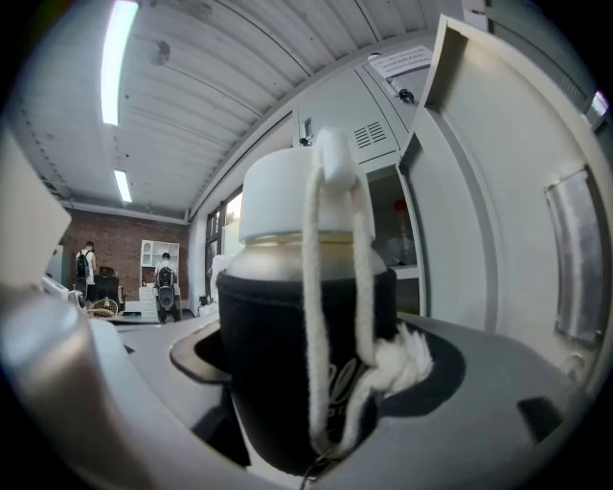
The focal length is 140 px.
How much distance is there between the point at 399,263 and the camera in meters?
0.46

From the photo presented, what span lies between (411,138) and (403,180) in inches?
3.22

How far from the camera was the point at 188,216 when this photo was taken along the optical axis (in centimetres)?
332.5

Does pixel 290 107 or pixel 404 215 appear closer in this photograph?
pixel 404 215

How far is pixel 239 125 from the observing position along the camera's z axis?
4.718 ft

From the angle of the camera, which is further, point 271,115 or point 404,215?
point 271,115

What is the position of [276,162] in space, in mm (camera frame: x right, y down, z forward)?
(-16, -40, 67)

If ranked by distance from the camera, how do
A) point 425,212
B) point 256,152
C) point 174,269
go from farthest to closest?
point 174,269, point 256,152, point 425,212

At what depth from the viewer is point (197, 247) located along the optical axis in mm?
2914

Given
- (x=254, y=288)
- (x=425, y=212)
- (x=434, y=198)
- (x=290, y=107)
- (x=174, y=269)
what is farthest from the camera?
(x=174, y=269)

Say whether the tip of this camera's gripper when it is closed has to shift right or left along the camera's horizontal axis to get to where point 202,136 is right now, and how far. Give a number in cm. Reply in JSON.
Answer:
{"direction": "left", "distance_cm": 142.4}

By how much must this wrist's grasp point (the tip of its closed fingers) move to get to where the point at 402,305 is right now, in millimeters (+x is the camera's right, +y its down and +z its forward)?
(403, 222, 406)

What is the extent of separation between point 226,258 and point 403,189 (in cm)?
141.3

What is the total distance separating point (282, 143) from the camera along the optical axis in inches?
59.11

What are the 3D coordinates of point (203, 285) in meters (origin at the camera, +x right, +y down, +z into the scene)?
(-2.478, 1.071, 2.887)

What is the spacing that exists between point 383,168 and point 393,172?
0.02 m

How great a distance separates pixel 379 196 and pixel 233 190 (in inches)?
106.67

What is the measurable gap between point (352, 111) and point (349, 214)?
42.9 cm

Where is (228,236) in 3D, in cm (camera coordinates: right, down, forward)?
(-145.7, -6.5, 242.9)

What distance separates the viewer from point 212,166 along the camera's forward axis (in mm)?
2049

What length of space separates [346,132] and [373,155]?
4.46 inches

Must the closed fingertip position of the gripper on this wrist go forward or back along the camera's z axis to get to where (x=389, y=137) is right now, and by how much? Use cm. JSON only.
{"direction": "forward", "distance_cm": 14.2}

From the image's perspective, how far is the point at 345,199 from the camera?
65 mm

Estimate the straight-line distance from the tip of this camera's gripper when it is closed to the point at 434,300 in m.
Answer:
0.22

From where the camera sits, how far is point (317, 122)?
379mm

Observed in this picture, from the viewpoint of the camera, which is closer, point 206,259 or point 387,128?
point 387,128

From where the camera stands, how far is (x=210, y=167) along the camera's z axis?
208.7 cm
